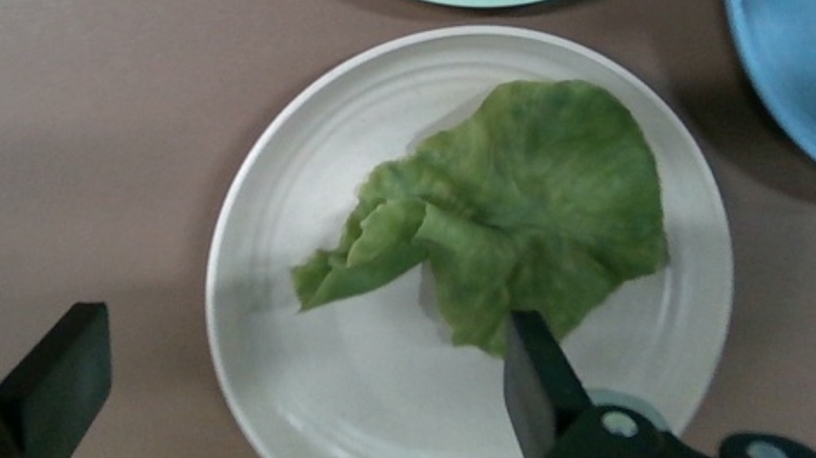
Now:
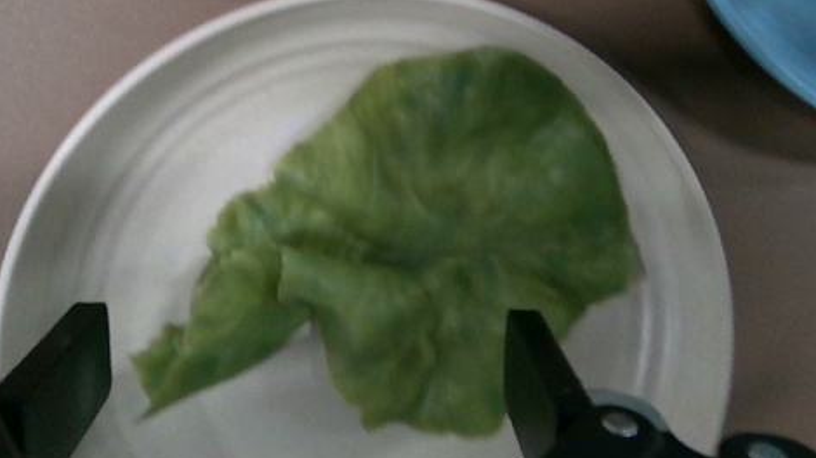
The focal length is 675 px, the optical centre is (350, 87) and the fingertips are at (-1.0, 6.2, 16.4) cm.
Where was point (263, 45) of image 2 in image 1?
[424, 59]
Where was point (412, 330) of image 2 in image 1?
[500, 276]
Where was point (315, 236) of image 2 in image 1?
[436, 199]
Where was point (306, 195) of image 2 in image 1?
[436, 169]
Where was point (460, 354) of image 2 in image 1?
[529, 300]
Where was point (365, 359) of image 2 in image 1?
[466, 291]
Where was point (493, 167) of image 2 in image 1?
[570, 168]
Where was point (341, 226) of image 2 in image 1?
[455, 195]
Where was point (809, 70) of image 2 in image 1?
[815, 132]
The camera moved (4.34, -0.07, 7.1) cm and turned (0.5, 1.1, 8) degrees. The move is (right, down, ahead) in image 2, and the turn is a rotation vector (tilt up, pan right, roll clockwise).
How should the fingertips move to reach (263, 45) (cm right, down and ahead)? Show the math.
In image 1: (424, 59)
Lens distortion: small
With the camera's turn undone = (424, 59) rotated by (-0.5, -1.1, -8) degrees = (407, 56)
Disparity in x = 407 - 263 = 144 px
Pixels from centre = 407 - 350 = 57 px
Depth = (focal length * move right - pixels from centre * move ahead) / disparity = (675 * 4.34 - 57 * 7.1) / 144 = (2929.5 - 404.7) / 144 = 2524.8 / 144 = 17.5 cm
Right of the camera = (x - centre x) * depth / focal length = (263 - 350) * 17.5 / 675 = -2.3 cm
Down from the camera = (y - centre y) * depth / focal length = (45 - 87) * 17.5 / 675 = -1.1 cm
Offset = (right, down, depth) - fingertips = (-2.3, -1.1, 17.5) - (-1.0, 6.2, 16.4) = (-1.3, -7.3, 1.1) cm
Between the fingers? no
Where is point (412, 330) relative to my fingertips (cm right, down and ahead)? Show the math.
In image 1: (500, 276)
Lens distortion: small
With the camera's turn undone = (500, 276) rotated by (-0.5, -1.1, -8) degrees = (512, 260)
Disparity in x = 512 - 412 = 100 px
Pixels from centre = 512 - 350 = 162 px
Depth = (focal length * move right - pixels from centre * move ahead) / disparity = (675 * 4.34 - 162 * 7.1) / 100 = (2929.5 - 1150.2) / 100 = 1779.3 / 100 = 17.8 cm
Right of the camera = (x - centre x) * depth / focal length = (412 - 350) * 17.8 / 675 = 1.6 cm
Down from the camera = (y - centre y) * depth / focal length = (330 - 87) * 17.8 / 675 = 6.4 cm
Offset = (right, down, depth) - fingertips = (1.6, 6.4, 17.8) - (-1.0, 6.2, 16.4) = (2.6, 0.2, 1.4) cm
Between the fingers? maybe
